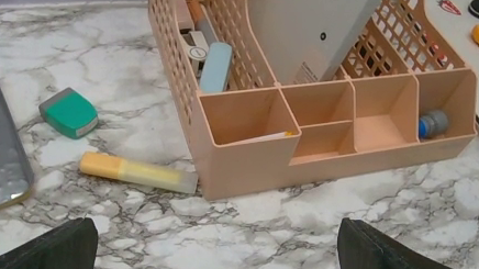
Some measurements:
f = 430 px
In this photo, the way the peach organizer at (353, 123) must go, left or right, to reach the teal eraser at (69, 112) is left.
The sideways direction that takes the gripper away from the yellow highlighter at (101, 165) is right.
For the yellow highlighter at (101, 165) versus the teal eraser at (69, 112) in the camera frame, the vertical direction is down.
